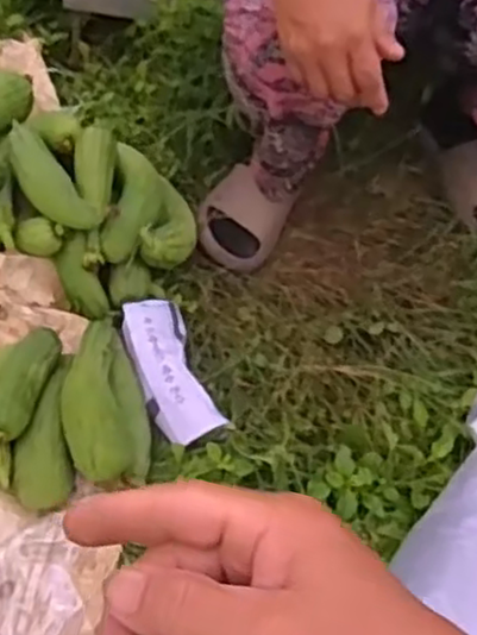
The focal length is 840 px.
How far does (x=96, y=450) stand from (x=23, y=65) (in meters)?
0.561

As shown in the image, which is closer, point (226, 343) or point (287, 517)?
point (287, 517)

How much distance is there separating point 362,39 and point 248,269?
424 millimetres

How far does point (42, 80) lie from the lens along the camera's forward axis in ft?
3.681

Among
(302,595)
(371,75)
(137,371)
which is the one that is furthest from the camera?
(137,371)

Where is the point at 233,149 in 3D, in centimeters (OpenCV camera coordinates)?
(-0.8, -22.1, 113.6)

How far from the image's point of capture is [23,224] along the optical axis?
37.61 inches

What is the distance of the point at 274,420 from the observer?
899 mm

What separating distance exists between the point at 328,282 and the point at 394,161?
0.242 meters

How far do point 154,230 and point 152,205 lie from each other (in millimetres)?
30

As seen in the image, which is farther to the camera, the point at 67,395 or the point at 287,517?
the point at 67,395

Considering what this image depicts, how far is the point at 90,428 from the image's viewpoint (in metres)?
0.824

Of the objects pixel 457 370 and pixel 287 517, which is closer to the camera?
pixel 287 517

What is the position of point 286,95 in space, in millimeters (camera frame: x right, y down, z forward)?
(44, -208, 819)

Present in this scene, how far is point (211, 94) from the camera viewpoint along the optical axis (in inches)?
44.51

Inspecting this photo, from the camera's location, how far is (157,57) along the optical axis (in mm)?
1147

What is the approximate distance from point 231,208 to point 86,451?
0.419 meters

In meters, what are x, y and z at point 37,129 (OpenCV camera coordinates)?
(-0.240, -0.224, 1.007)

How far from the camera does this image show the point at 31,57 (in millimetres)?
1122

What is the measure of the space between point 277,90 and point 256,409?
33.1 cm

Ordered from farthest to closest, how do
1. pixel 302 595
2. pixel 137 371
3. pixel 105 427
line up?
pixel 137 371 → pixel 105 427 → pixel 302 595

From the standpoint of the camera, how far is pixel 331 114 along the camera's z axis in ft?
2.919

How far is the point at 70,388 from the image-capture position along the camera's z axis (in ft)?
2.769
